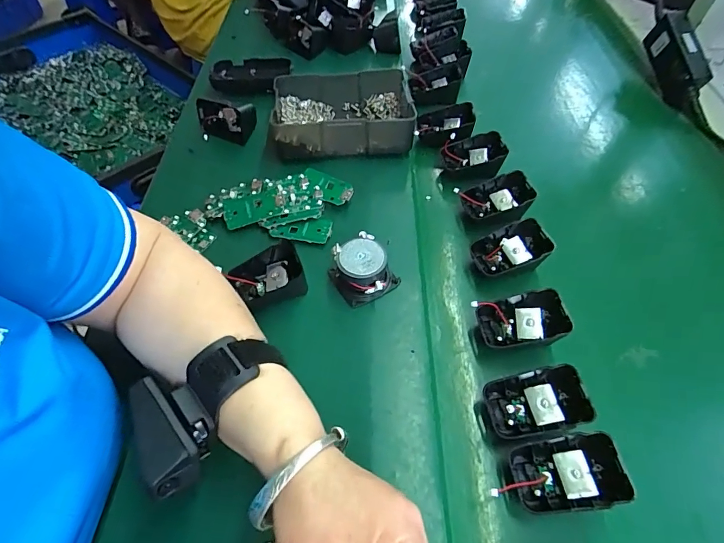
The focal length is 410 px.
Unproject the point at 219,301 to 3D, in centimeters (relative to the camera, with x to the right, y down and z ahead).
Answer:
(-9.6, 2.0, 27.4)

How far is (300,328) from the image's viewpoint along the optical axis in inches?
14.07

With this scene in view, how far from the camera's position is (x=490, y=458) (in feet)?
1.002

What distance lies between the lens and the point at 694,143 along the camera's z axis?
0.561m

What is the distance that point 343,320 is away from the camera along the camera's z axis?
36.5cm

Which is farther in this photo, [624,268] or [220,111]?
[624,268]

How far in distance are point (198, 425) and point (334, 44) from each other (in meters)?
0.592

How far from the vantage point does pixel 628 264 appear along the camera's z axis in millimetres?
774

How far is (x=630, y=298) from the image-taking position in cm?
76.7

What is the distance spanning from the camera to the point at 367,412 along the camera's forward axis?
1.027ft

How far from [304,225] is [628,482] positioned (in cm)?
33.2

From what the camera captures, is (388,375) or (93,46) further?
(93,46)

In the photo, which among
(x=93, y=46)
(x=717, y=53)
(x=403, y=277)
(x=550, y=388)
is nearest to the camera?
(x=550, y=388)

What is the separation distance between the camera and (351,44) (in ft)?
2.048

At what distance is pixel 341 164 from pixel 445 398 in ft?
0.945

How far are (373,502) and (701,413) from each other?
0.721 meters

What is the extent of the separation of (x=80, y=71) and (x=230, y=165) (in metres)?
0.775

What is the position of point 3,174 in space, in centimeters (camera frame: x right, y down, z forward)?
(-17.6, -4.8, 20.1)

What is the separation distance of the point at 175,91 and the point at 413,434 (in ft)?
3.419

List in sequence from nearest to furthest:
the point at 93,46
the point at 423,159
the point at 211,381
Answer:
1. the point at 211,381
2. the point at 423,159
3. the point at 93,46

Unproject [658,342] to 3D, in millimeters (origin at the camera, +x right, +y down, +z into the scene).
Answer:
(532, 128, 732)

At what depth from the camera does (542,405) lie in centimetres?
30.4

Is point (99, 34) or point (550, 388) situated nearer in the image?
point (550, 388)
